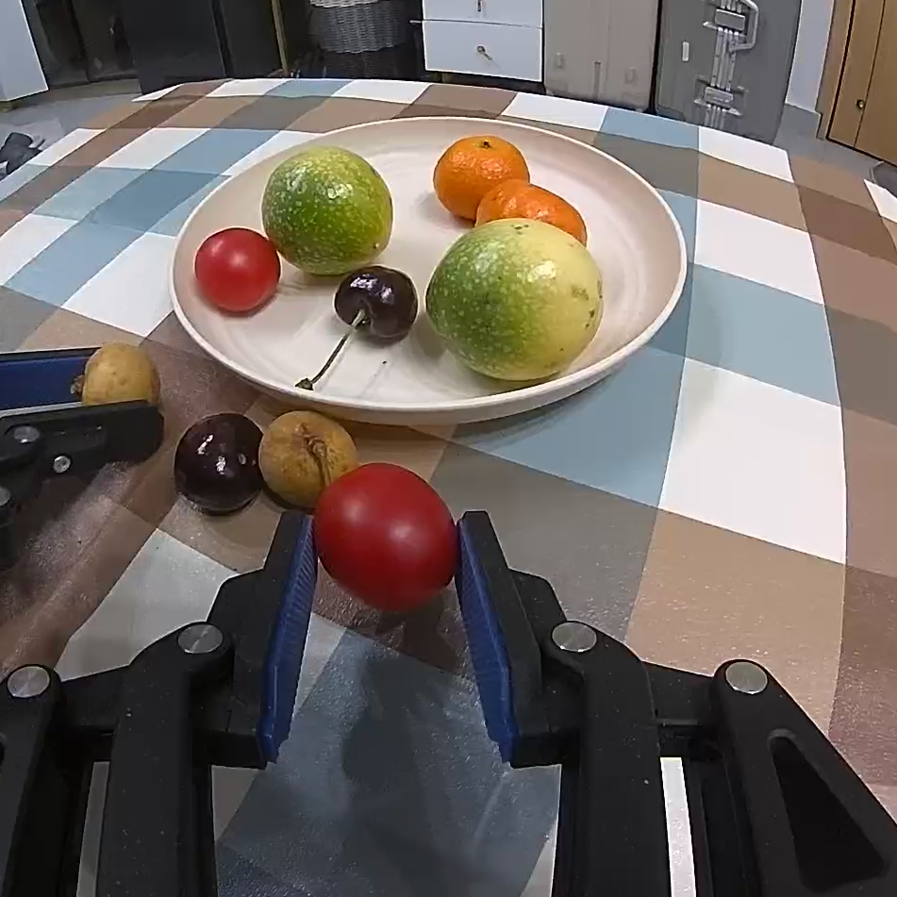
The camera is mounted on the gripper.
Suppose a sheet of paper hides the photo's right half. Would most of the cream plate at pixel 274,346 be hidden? no
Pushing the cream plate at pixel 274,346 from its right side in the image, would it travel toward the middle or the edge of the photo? the edge
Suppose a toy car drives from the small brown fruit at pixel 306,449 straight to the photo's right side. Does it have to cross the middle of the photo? yes
